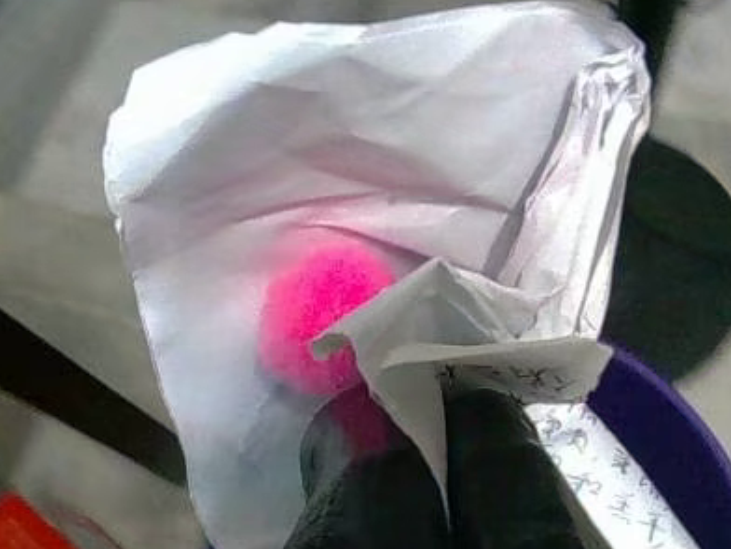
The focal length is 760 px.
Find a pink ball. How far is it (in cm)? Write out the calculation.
Position in the image: (340, 273)
Opposite edges: (295, 387), (347, 237)
Size in pixels = sqrt((347 - 295)^2 + (387 - 237)^2) = 159 px
Physical size: about 2.3 cm
Depth = focal length * physical size / size in pixels = 760 * 2.3 / 159 = 11.0 cm
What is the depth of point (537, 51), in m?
0.103
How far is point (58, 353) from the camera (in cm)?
45.5
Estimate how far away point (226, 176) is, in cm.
10.1
